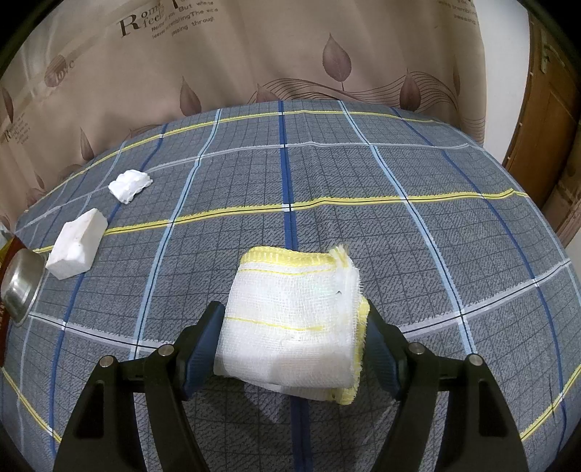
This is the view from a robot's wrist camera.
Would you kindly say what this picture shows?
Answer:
It shows a pale folded bundle with yellow stripes between two dark gripper fingers, on a surface covered in dark checked fabric.
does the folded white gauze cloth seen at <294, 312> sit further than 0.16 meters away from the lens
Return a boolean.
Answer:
false
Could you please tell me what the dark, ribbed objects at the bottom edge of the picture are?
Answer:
They appear to be the two fingers of the robot's or hand-held gripper.
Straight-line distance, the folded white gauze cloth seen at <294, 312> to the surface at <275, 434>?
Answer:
0.06 meters
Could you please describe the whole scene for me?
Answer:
A surface covered in dark grey fabric with blue, white and yellow lines holds a whitish, yellow-striped bundle near the gripper and two smaller white items off to the left. Part of a shiny metallic object shows at the left edge. Behind the surface is beige material printed with leaf shapes and lettering, with some brown wood at the right.
